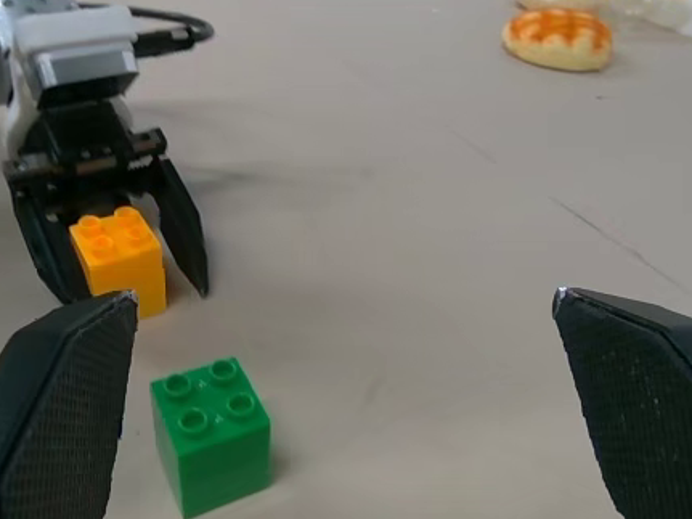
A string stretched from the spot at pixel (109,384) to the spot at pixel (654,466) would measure 7 centimetres.
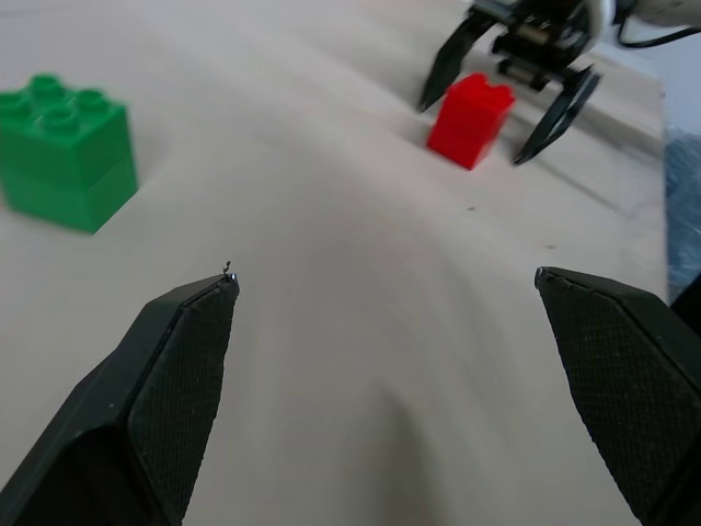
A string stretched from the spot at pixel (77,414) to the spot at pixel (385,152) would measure 22 centimetres.
